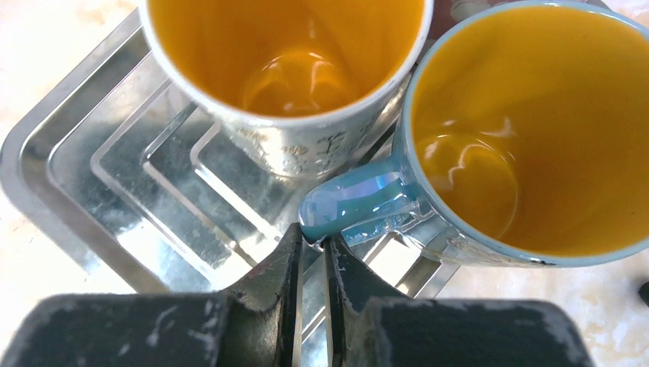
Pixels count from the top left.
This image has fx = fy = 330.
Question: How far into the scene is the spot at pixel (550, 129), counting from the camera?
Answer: Close to 15.3 cm.

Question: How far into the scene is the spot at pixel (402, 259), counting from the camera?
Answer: Close to 20.9 cm.

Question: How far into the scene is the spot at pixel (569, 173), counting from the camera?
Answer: Close to 14.9 cm.

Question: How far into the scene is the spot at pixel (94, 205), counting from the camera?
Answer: Close to 20.4 cm.

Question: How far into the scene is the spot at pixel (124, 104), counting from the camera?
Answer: Close to 21.2 cm.

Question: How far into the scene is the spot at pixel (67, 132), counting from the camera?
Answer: Close to 20.7 cm.

